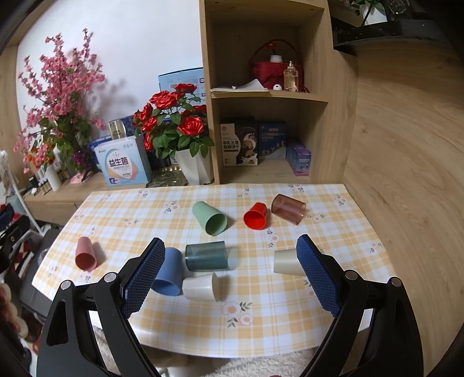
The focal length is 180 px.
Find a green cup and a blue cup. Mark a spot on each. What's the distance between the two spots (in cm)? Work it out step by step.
Green cup: at (203, 214), depth ≈ 49.4 cm
Blue cup: at (166, 275), depth ≈ 32.9 cm
Difference in the image plane ≈ 12.7 cm
Depth difference = 49.4 - 32.9 = 16.5 cm
Straight-line distance = sqrt(difference in the image plane^2 + depth difference^2) = sqrt(12.7^2 + 16.5^2) = 20.8 cm
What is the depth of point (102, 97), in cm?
81.8
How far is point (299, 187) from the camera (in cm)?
68.7
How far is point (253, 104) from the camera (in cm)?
85.4
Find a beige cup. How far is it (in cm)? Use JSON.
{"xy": [203, 287], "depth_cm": 31.3}
